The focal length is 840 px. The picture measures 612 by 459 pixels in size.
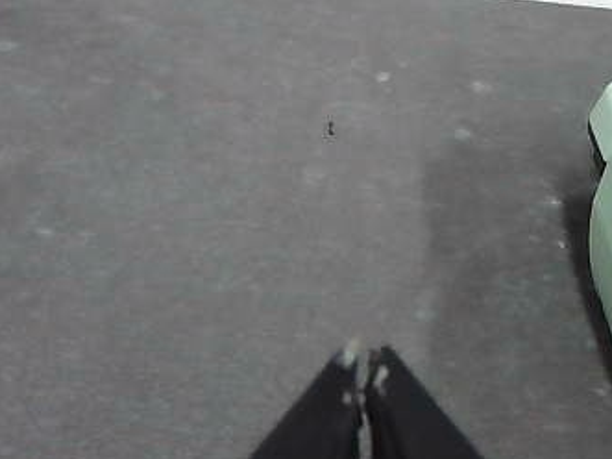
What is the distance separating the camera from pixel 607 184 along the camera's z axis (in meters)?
0.325

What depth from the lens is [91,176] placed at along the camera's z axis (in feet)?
1.350

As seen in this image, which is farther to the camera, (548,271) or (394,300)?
(548,271)

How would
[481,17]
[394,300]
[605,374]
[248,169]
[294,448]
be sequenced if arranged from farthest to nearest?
[481,17] → [248,169] → [394,300] → [605,374] → [294,448]

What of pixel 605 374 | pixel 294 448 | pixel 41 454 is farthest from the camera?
pixel 605 374

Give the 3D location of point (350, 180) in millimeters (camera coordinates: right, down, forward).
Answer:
(22, -25, 423)

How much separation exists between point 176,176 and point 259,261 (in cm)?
8.0

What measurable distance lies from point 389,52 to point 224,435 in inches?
13.78

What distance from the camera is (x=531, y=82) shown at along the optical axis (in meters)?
0.538

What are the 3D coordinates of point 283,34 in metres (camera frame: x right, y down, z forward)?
(-0.016, -0.137, 0.584)

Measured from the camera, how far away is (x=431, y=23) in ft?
2.042

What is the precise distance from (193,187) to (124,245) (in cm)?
5.3

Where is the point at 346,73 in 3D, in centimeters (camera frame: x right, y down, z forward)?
(2.6, -10.1, 53.4)

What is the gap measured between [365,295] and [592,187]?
15.6 cm

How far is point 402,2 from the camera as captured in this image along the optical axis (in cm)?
66.0

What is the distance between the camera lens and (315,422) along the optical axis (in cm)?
9.7

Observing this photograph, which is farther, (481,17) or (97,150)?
(481,17)

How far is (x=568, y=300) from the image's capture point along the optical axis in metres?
0.351

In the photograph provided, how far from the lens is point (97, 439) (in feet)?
0.923

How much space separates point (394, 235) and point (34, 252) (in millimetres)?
155

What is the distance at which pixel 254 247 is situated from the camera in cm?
37.1

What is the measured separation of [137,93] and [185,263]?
0.546ft
